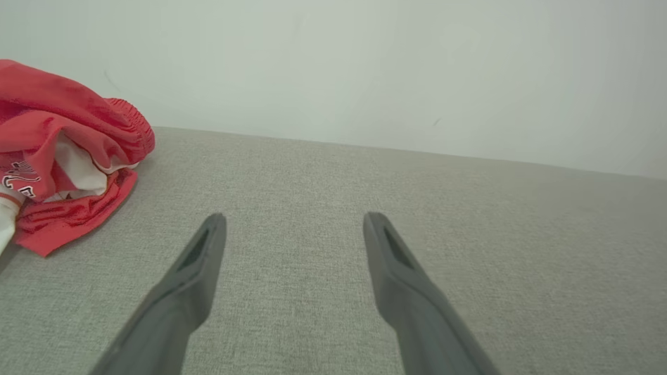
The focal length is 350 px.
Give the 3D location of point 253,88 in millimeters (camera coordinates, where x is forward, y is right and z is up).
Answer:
(620, -146, 181)

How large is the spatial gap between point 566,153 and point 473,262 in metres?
0.58

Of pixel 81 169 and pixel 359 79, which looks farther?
pixel 359 79

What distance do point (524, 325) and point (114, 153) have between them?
349mm

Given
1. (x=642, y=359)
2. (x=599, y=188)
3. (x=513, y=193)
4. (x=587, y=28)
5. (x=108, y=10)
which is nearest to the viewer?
(x=642, y=359)

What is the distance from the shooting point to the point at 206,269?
0.271 feet

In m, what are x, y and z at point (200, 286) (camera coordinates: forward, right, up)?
(0.079, -0.033, -0.024)

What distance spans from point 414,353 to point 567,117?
77.1cm

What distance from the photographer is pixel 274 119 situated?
2.127 feet

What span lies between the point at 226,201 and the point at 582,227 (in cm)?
35.3

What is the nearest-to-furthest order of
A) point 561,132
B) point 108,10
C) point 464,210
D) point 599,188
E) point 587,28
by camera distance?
point 464,210 → point 599,188 → point 108,10 → point 587,28 → point 561,132

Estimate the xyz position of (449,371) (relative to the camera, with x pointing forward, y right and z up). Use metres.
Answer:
(0.064, 0.022, -0.035)

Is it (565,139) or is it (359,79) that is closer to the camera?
(359,79)

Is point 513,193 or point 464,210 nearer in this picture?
point 464,210

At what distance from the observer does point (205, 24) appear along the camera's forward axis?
0.57m

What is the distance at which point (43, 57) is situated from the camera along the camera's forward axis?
0.56 metres

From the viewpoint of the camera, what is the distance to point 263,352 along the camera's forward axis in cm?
19.0

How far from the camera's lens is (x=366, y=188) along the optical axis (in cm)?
36.1

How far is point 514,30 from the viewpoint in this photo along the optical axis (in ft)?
2.03

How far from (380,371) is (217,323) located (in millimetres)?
102

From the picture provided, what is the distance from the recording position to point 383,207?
1.087ft

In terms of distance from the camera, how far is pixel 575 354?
22.8cm

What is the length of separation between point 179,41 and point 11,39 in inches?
12.06
